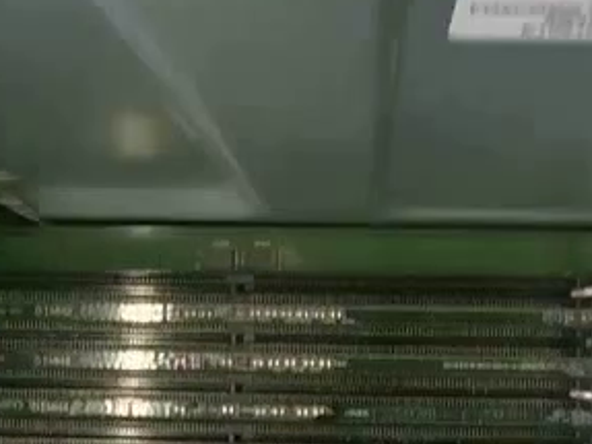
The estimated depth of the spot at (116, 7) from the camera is 7.3 centimetres.
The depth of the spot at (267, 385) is 16.8 centimetres.
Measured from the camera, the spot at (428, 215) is 16.0 centimetres away.
